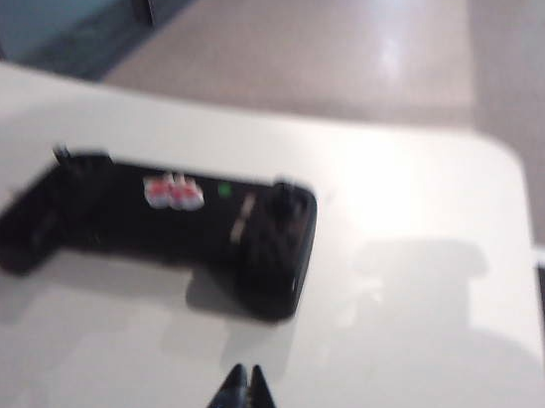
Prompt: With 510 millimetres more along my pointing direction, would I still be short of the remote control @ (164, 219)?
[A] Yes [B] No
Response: B

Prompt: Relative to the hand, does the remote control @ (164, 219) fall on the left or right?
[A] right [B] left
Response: B

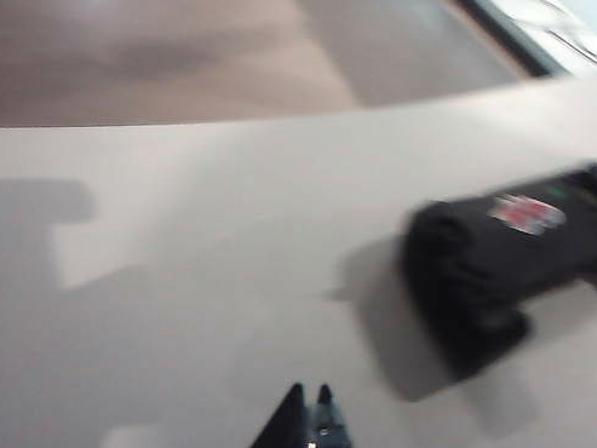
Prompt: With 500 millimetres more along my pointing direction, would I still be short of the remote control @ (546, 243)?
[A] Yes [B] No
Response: B

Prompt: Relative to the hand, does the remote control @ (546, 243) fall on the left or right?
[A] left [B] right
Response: B

